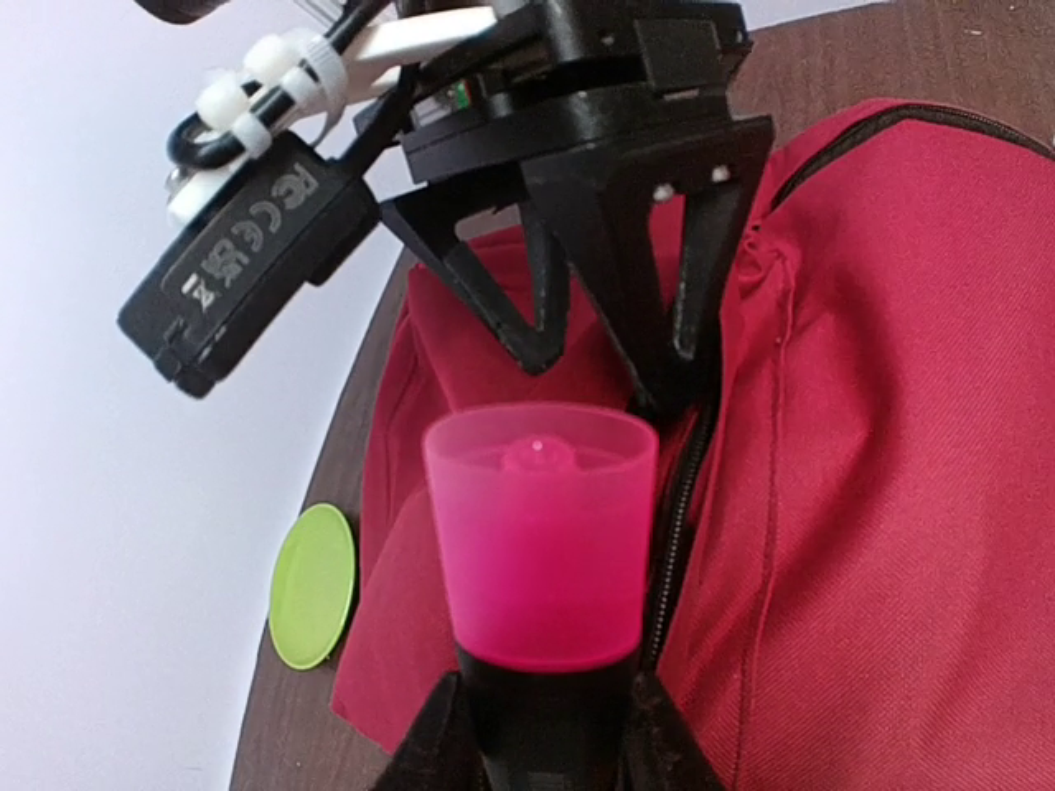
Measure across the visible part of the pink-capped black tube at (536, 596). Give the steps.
Real size ≈ 2.8 cm
Edge pixels: (449, 596), (643, 596)
Apparent size = 643 − 449 = 194 px
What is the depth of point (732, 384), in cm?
17.0
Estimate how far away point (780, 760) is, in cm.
11.9
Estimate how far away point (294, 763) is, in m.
0.396
